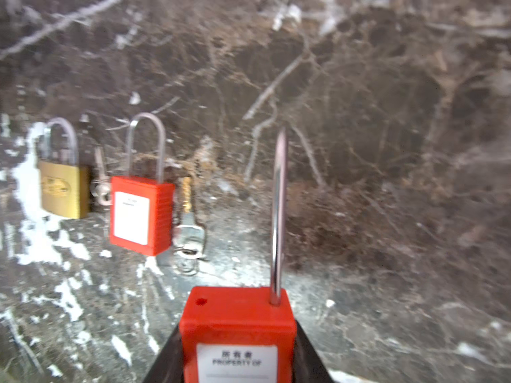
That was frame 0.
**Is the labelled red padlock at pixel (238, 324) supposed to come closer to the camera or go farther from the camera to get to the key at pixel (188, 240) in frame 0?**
farther

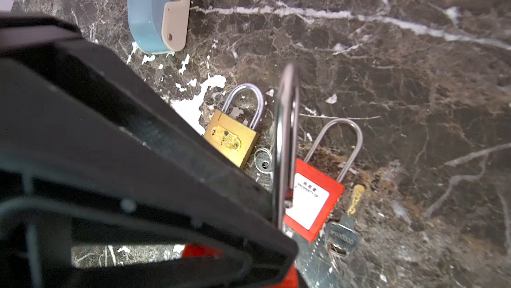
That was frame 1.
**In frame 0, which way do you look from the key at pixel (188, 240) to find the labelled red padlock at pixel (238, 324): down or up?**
down

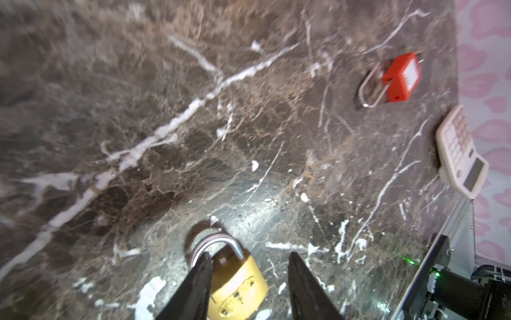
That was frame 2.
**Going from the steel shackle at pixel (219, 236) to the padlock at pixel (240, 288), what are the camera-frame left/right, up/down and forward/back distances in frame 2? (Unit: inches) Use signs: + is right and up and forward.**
(0.6, -1.5, 0.2)

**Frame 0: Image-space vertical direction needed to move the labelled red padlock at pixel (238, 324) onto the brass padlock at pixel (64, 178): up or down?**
up

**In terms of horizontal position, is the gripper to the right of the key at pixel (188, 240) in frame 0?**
Yes.

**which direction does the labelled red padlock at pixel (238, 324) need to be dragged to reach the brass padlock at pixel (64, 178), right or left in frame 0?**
left

